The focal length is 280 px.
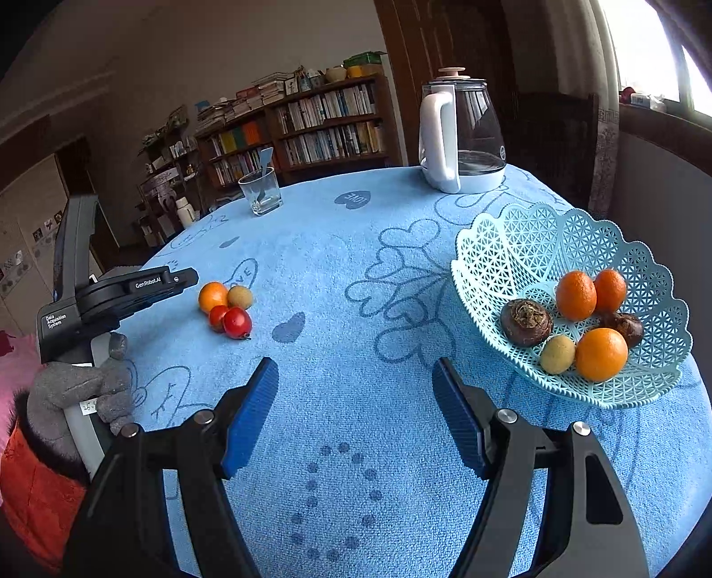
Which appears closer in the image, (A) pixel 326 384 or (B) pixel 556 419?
(B) pixel 556 419

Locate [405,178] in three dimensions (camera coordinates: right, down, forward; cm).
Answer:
(9.3, -20.7, 47.9)

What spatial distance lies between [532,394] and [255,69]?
2.35 metres

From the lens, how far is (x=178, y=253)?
1.412 feet

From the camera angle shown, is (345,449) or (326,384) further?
(326,384)

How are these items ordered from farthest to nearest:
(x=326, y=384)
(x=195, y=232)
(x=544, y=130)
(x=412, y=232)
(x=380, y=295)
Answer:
(x=544, y=130), (x=195, y=232), (x=412, y=232), (x=380, y=295), (x=326, y=384)

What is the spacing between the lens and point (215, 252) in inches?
15.32

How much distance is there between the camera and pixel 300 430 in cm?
16.3

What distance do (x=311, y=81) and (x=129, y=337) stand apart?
1.83m

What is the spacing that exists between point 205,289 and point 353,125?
1.67 m

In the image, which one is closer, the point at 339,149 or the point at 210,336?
the point at 210,336

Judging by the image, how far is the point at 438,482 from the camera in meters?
0.12

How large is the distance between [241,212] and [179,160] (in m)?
2.60

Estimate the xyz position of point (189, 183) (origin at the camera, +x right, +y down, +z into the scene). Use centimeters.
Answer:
(-142.7, -91.3, 191.9)

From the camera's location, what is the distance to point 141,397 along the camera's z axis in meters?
0.20

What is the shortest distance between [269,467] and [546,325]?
208 millimetres

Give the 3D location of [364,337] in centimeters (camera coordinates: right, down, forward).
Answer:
(0.6, 3.8, 21.6)

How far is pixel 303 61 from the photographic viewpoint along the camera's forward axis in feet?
4.53

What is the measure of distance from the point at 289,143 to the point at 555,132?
1.68 metres

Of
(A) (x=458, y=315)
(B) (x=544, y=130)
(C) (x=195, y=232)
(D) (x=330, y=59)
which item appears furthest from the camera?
(D) (x=330, y=59)

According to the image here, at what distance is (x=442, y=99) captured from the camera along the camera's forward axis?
0.29 m

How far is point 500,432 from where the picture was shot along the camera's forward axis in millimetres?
66

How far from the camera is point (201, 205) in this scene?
205.1 centimetres
